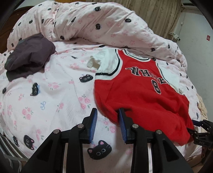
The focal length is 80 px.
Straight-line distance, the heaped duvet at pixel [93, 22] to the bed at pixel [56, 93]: 34.8 cm.
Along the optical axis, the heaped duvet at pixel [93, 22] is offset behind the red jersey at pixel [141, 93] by 11.0 cm.
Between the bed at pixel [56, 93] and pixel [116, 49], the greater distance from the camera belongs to pixel [116, 49].
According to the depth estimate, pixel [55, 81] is 14.9 cm from the camera.
